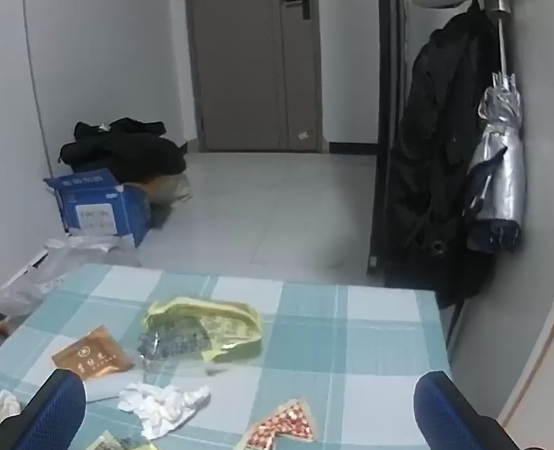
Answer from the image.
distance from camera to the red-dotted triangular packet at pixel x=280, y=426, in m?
approximately 0.259 m
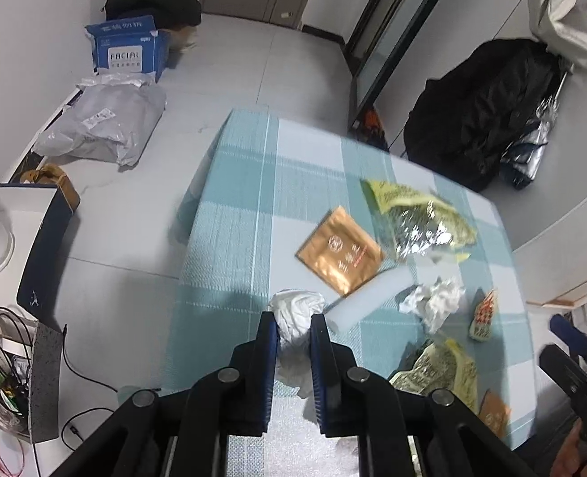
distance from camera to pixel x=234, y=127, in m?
approximately 0.266 m
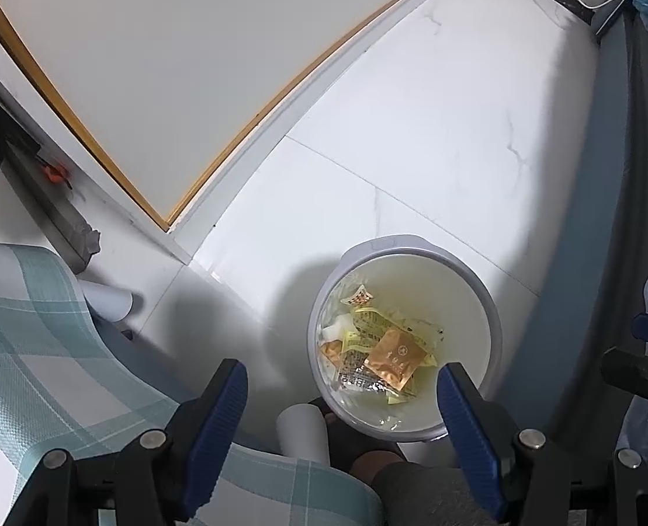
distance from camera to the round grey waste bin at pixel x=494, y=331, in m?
approximately 0.347 m
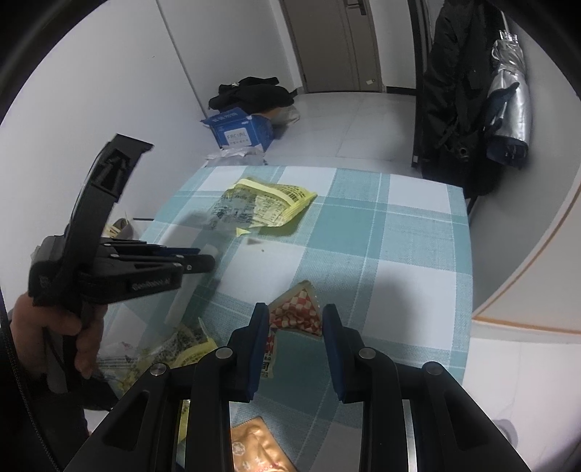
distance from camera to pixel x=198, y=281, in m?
approximately 0.228 m
